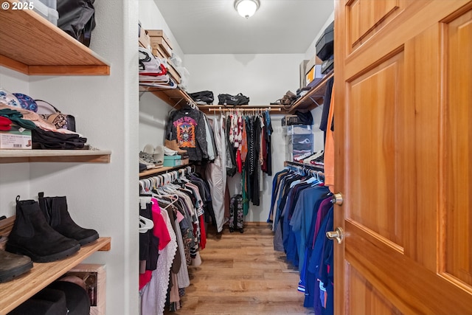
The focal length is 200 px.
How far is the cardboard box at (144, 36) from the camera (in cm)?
130.0
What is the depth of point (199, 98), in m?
2.916
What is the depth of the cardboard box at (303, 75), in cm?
268.2
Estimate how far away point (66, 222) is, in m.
0.813
